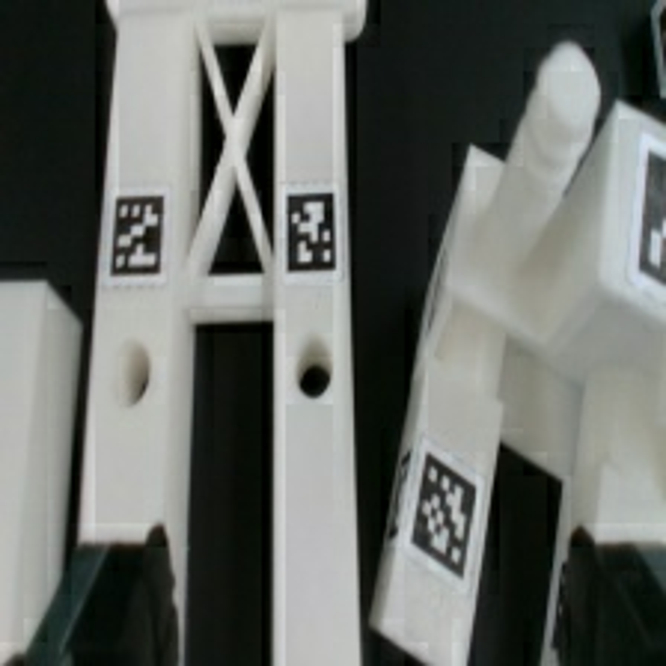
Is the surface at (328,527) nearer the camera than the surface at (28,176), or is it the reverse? the surface at (328,527)
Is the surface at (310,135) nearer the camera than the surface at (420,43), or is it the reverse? the surface at (310,135)
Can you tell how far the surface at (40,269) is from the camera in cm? 21.9 cm
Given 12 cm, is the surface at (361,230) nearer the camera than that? no
